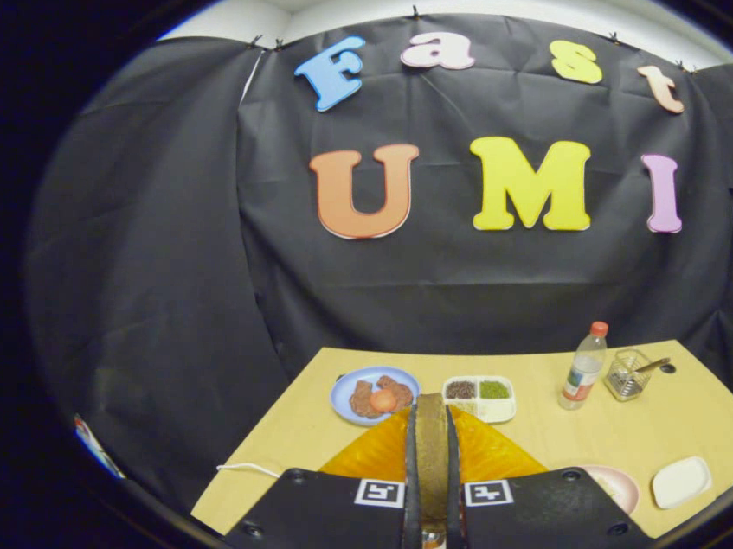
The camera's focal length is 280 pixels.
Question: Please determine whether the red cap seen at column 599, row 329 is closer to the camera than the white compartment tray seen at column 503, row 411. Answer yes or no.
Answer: Yes

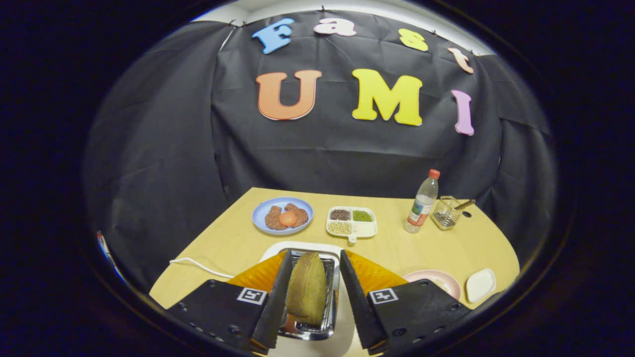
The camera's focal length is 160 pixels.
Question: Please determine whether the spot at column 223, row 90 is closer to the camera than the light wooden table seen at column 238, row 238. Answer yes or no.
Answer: No

